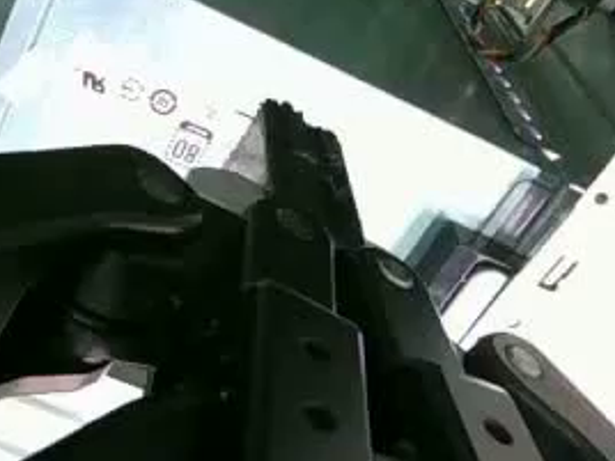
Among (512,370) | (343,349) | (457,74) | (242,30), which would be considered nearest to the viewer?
(343,349)

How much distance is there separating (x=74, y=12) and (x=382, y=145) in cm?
8.1

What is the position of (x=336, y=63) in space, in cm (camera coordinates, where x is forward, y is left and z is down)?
(21.9, -0.7, -4.0)

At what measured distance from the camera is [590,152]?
25.1cm

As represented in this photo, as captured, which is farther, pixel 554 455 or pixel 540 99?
pixel 540 99

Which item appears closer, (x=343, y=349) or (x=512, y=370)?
(x=343, y=349)

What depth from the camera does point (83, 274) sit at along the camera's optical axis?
0.11m

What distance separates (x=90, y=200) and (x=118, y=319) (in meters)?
0.02

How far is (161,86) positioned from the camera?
216mm

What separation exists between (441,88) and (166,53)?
77mm

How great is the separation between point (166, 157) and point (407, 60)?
7.3 centimetres

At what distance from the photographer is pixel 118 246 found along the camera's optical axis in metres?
0.11

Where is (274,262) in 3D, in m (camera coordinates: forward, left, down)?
(0.110, 0.004, 0.004)

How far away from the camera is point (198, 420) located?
0.09 meters

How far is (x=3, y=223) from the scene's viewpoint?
94 millimetres

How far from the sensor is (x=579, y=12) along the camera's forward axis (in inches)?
10.84

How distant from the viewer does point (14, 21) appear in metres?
0.20

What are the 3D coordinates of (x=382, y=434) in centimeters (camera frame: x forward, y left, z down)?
(10.6, -0.8, 2.3)

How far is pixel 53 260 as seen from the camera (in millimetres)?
101

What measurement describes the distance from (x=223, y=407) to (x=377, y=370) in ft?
0.08

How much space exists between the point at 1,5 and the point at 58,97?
0.16 metres

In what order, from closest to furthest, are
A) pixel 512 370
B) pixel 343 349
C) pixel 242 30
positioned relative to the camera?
pixel 343 349 → pixel 512 370 → pixel 242 30

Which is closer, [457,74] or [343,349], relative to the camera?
[343,349]
